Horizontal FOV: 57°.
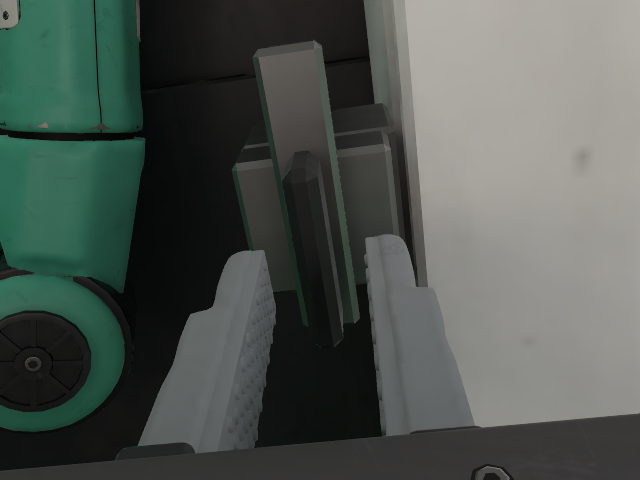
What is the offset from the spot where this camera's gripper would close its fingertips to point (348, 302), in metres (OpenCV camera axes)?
(0.010, 0.012, 0.038)

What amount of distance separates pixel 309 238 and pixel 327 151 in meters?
0.03

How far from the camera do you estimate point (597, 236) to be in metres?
0.20

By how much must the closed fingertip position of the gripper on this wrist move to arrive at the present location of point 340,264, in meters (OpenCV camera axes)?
(0.007, -0.001, 0.032)

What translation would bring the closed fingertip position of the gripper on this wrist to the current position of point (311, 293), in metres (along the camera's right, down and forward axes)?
(-0.002, 0.006, 0.012)

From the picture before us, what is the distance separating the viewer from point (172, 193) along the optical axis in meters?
0.45

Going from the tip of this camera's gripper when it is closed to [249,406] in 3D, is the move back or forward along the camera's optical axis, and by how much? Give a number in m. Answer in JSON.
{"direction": "back", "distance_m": 0.045}

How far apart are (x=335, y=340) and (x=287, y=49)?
0.288 ft

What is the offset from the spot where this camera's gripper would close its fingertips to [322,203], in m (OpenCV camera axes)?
(0.001, -0.020, 0.004)

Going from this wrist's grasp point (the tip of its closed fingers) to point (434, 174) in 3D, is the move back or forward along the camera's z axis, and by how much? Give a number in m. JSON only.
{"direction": "forward", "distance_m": 0.026}

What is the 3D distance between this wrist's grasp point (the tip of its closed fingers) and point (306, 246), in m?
0.01

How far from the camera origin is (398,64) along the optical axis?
18.1 cm

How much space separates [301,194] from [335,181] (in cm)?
2.5

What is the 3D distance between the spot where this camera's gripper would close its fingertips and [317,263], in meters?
0.008

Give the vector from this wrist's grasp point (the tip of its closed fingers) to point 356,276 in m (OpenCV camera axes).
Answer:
(0.013, 0.003, 0.043)

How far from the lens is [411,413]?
0.315 ft

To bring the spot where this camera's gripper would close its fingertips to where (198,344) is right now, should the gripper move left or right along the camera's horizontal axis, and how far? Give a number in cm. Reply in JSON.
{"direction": "left", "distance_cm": 2.5}

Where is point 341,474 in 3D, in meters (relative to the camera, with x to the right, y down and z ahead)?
(0.003, 0.028, 0.072)

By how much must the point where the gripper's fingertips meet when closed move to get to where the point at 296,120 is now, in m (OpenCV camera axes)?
(-0.007, -0.045, 0.012)

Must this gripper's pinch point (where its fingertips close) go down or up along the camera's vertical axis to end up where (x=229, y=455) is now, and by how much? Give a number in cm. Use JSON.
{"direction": "down", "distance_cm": 1.8}
